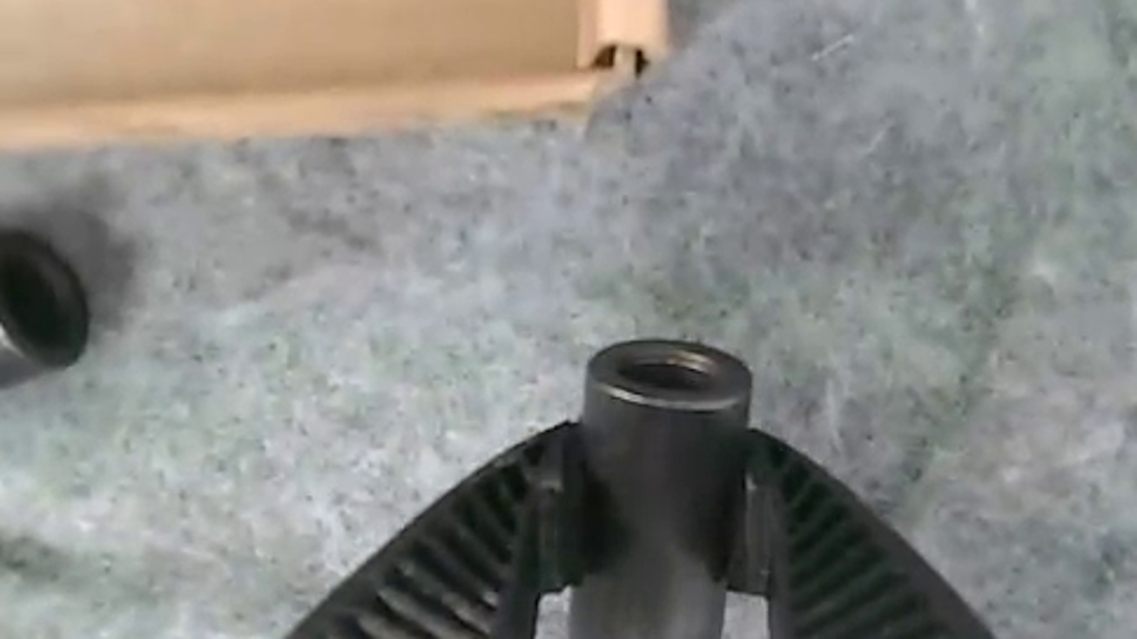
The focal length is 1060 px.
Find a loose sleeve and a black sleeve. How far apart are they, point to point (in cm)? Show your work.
Loose sleeve: pixel (12, 318), depth ≈ 12.9 cm
Black sleeve: pixel (661, 489), depth ≈ 11.3 cm
Difference across the image ≈ 8.1 cm
Depth difference = 12.9 − 11.3 = 1.6 cm
Total distance = √(difference across the image² + depth difference²) = √(8.1² + 1.6²) = 8.3 cm
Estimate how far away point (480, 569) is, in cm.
10.2
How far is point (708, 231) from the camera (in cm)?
13.8
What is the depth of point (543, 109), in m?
0.098
